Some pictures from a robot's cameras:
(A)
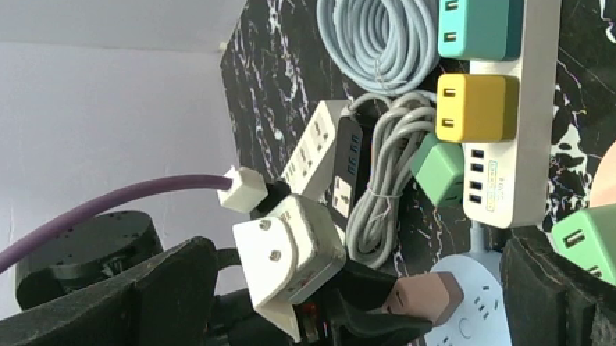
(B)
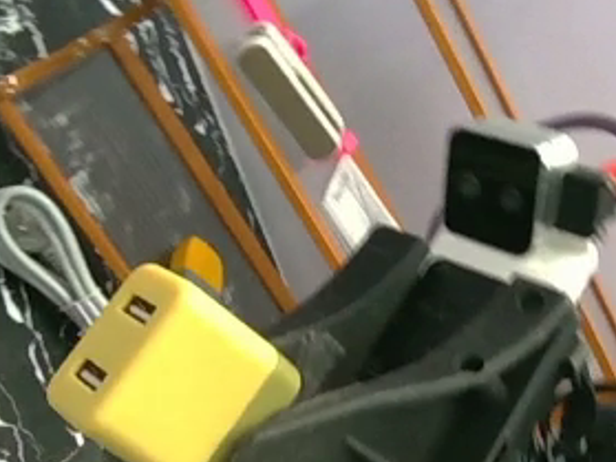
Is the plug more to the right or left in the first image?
Right
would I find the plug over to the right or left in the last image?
Left
